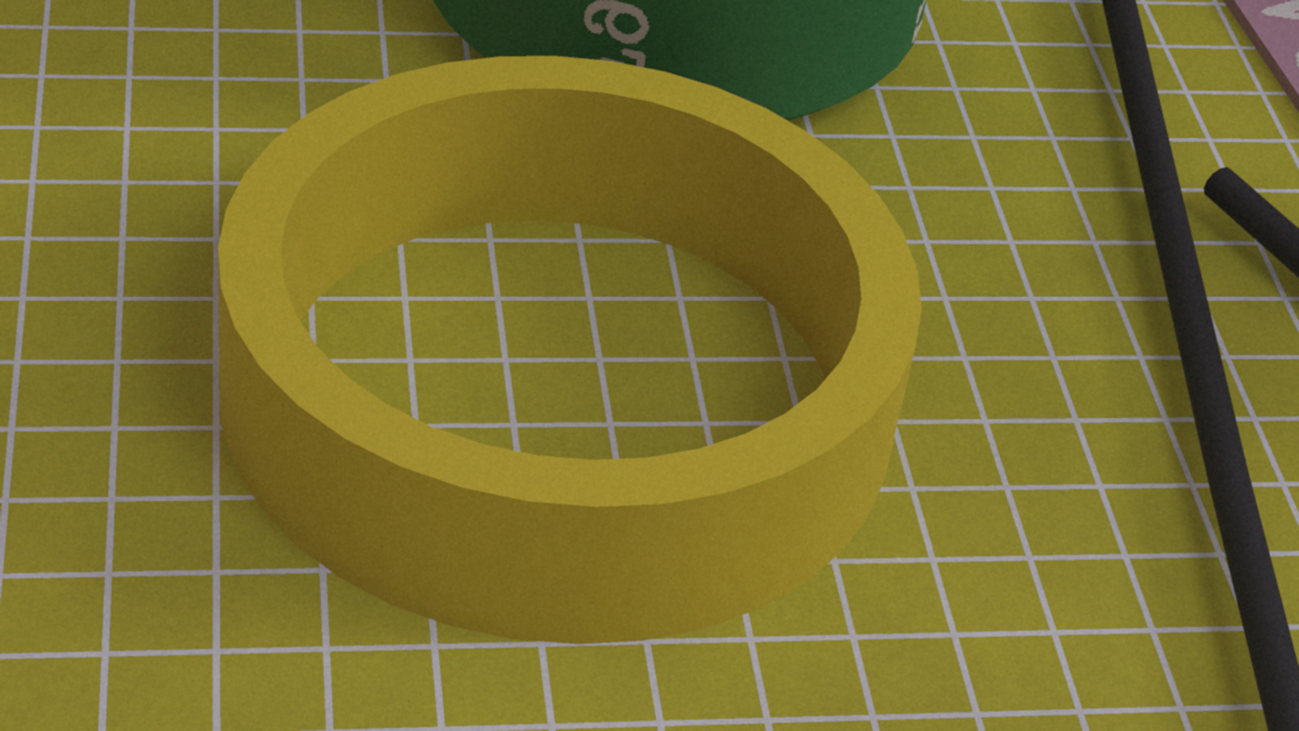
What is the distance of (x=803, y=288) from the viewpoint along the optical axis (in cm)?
36.0

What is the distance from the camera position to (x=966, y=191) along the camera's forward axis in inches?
15.53

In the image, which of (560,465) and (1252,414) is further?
(1252,414)

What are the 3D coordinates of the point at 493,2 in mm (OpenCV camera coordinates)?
(-24, -56, 390)

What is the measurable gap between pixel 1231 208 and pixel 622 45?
9.6cm

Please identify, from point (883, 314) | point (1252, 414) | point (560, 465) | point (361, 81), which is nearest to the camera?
point (560, 465)

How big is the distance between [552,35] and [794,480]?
104 mm

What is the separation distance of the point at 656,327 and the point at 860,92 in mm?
62

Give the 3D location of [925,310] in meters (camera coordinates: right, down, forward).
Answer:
(0.040, -0.008, 0.372)

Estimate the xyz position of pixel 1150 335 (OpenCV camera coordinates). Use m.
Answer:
(0.073, -0.004, 0.373)

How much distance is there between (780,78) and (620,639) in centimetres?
10.8

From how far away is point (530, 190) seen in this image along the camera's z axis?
37.3cm

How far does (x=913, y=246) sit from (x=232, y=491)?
0.11 meters

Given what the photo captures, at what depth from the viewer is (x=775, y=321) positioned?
36.6 cm

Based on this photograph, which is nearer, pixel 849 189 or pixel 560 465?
pixel 560 465

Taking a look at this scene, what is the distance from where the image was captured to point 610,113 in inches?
14.35

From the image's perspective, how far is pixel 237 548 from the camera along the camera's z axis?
1.055 feet

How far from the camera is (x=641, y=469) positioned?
305 millimetres

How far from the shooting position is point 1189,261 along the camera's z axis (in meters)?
0.37

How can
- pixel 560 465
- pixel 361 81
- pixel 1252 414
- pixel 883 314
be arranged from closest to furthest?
1. pixel 560 465
2. pixel 883 314
3. pixel 1252 414
4. pixel 361 81

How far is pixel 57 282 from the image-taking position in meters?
0.36
